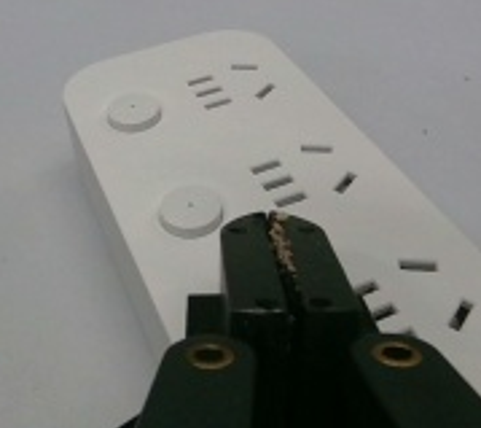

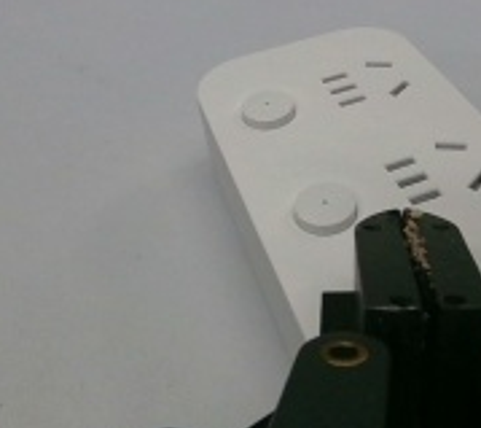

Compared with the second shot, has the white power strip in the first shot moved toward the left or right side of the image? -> left
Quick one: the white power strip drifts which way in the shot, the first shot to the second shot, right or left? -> right
